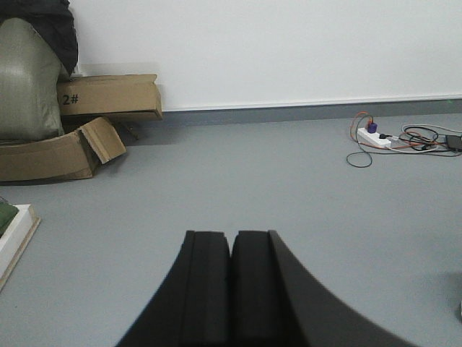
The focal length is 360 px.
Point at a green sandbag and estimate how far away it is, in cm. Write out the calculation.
Pixel: (31, 68)
Endpoints: (32, 27), (32, 140)
Apparent size = 140 - 27 = 113 px
True size ≈ 55.2 cm
Depth = focal length * true size / apparent size = 360 * 55.2 / 113 = 175.9 cm
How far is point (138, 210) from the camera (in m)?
1.60
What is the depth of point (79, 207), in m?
1.63
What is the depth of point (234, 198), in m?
1.65
